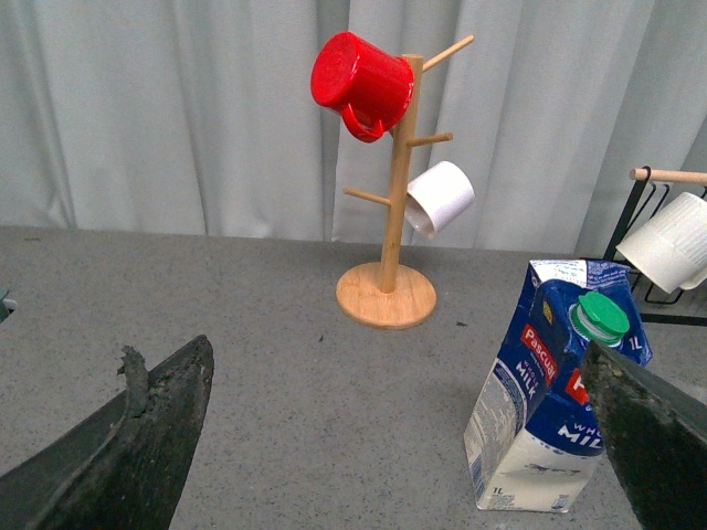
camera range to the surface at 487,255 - 68 centimetres
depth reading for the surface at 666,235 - 50 centimetres
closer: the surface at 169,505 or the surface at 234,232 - the surface at 169,505
